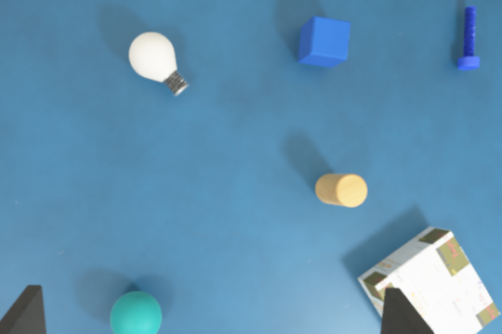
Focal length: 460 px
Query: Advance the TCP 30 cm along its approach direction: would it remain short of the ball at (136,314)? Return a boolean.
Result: False
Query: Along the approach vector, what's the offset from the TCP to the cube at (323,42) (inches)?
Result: 8.5 in
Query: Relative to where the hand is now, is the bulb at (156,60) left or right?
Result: Left
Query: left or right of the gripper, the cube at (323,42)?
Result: Right
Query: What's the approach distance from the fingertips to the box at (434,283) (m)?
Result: 0.185 m
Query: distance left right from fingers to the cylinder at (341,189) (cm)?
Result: Right by 8.9 cm
